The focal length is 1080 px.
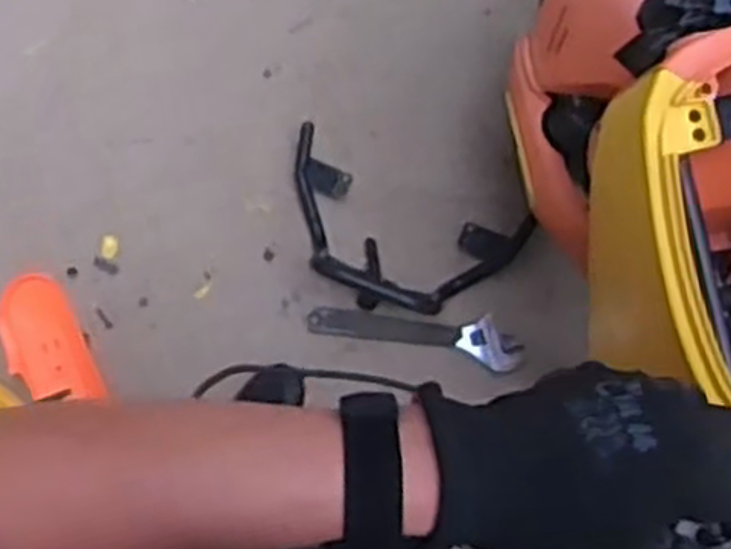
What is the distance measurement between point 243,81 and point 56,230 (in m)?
0.337

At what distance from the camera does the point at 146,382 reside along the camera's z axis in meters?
1.463

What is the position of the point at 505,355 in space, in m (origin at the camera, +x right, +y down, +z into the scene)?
(0.189, 0.110, 1.480)

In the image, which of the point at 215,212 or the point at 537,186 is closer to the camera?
the point at 537,186

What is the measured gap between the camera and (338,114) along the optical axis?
5.016ft

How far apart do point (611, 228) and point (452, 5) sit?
64.8 cm

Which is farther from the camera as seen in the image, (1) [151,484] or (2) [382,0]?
(2) [382,0]

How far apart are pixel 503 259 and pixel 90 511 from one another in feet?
3.843

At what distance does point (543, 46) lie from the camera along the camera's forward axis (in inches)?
49.25

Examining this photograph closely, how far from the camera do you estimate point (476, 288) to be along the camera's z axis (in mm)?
1487

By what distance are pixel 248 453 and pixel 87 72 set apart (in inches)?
49.80

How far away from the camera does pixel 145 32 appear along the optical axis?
1.560 m

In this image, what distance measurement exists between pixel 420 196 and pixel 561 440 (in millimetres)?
1132

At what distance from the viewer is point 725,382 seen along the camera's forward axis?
2.935 feet

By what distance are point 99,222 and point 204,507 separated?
118.9 cm

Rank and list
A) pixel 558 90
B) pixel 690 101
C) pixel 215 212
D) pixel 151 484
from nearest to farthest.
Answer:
pixel 151 484 → pixel 690 101 → pixel 558 90 → pixel 215 212

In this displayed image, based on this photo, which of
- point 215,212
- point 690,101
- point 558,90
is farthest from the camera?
point 215,212

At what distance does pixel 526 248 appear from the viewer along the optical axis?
1500mm

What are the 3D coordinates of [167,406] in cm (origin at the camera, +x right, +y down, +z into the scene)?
(-7.0, 4.6, 37.7)

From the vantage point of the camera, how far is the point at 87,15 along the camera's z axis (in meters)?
1.559

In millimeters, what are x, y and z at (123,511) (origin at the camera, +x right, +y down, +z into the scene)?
(-81, 80, 360)

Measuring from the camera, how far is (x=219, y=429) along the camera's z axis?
38.1 cm

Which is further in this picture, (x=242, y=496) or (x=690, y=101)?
(x=690, y=101)
